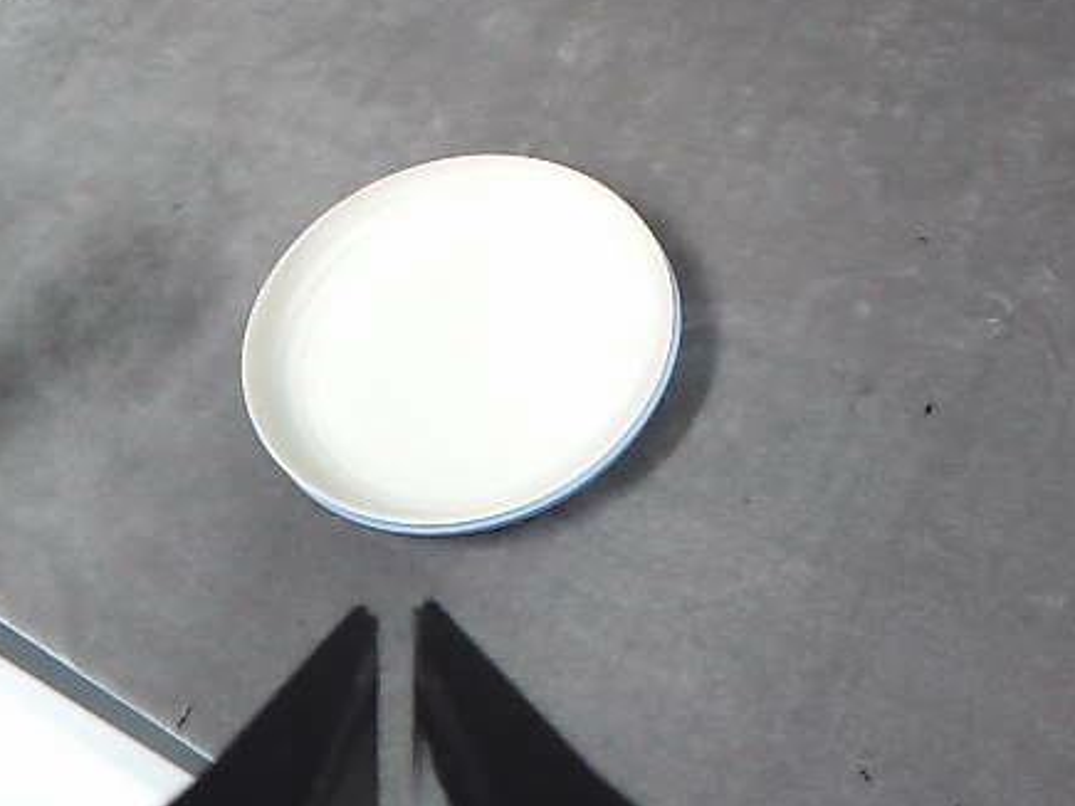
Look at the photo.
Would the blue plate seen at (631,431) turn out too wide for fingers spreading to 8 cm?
yes

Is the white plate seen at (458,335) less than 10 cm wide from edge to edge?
no

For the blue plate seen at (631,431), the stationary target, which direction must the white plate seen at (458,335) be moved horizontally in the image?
right

